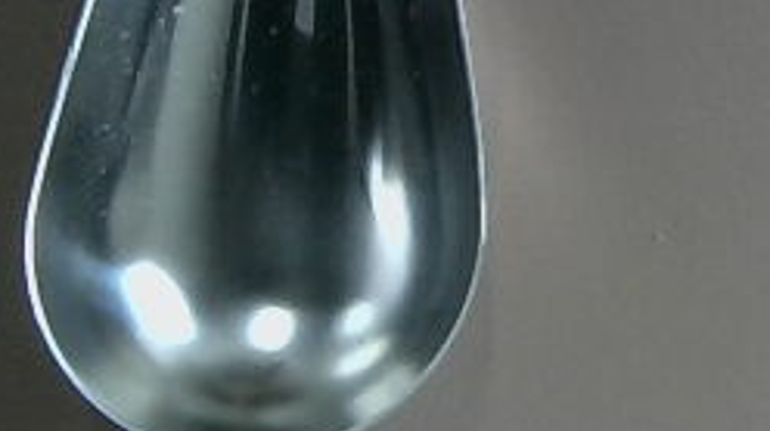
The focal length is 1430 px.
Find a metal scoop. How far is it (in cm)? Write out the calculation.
Position in the image: (256, 187)
Opposite edges: (28, 244), (441, 347)
Size in pixels = √((441 - 28)² + (347 - 244)²) = 426 px
Actual size ≈ 9.2 cm
Distance from the camera = focal length × actual size / size in pixels = 1430 × 9.2 / 426 = 30.9 cm
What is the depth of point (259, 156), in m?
0.327
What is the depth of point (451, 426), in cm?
35.5
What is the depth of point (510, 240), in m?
0.356
